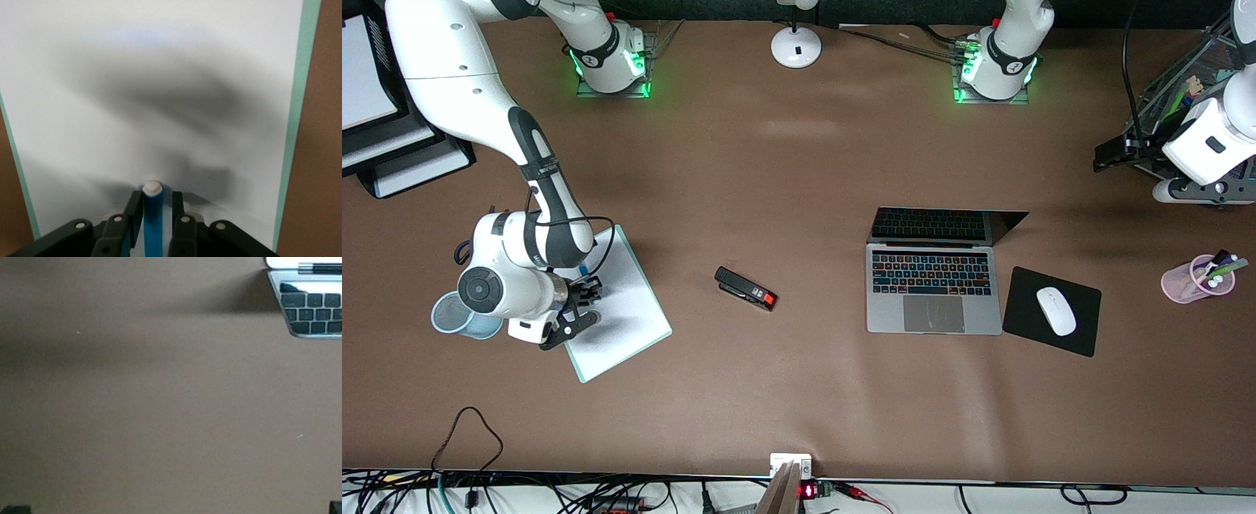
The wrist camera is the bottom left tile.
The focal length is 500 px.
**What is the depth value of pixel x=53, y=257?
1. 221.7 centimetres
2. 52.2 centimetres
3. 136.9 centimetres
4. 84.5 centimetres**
2

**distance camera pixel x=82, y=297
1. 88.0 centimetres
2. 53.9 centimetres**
2

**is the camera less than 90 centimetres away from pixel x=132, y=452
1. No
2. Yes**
2

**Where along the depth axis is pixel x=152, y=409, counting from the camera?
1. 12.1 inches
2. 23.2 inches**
2

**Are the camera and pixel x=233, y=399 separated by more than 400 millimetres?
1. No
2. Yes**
2

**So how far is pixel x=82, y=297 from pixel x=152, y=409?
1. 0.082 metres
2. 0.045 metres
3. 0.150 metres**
3

